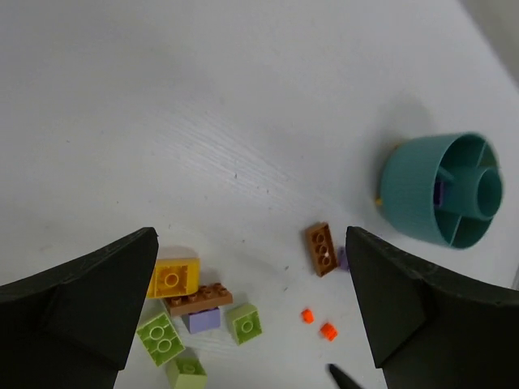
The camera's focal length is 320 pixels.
To put the small orange-yellow square plastic brick at pixel x=306, y=314 at the round teal plastic divided dish at pixel x=442, y=182, which way in the frame must it move? Answer with up or down. Up
Measured from the lilac brick at pixel x=204, y=320, is the round teal plastic divided dish at pixel x=442, y=182 up or down in the camera frame? Up
To get to the round teal plastic divided dish at pixel x=442, y=182 in this view, which way must the small orange-yellow square plastic brick at pixel x=306, y=314 slide, left or right? Right
